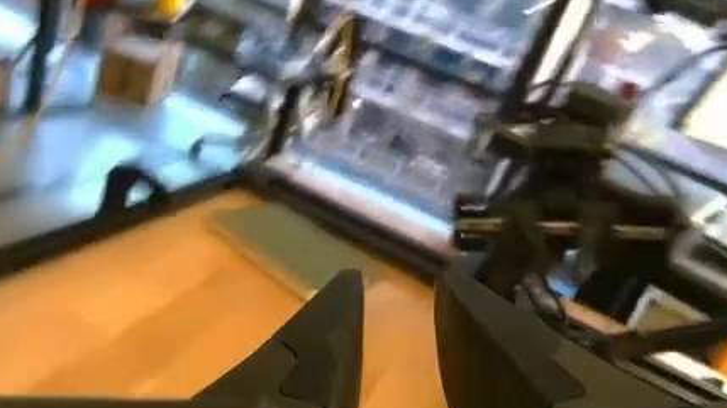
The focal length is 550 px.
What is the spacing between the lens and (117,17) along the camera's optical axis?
2.124 meters

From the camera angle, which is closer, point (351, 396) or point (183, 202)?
point (351, 396)

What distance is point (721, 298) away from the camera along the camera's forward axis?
96.1cm

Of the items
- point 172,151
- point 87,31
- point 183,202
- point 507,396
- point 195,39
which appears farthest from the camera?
point 87,31

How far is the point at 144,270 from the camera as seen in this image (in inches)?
20.19

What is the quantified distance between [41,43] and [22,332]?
2989 mm

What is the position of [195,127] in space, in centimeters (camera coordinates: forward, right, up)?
(343.9, -106.9, 48.5)

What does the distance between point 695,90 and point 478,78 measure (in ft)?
7.472

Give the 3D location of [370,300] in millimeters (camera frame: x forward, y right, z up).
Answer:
(620, 7, -109)

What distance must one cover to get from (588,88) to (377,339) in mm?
322

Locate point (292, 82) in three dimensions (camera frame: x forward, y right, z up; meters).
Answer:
(2.240, -0.295, 0.502)

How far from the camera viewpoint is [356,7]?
322.2cm

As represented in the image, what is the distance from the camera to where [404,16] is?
315.4 centimetres

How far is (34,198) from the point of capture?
2163 mm

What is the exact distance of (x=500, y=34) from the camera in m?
3.070

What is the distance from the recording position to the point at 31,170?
2.372m

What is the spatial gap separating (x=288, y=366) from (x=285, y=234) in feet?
2.024

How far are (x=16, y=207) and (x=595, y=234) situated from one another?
222.8 cm

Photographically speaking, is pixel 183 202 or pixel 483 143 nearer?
pixel 183 202

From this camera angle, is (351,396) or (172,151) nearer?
(351,396)

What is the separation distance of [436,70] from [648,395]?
3.235m

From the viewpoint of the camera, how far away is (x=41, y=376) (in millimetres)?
360

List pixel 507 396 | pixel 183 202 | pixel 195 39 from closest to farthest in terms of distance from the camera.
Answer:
pixel 507 396
pixel 183 202
pixel 195 39
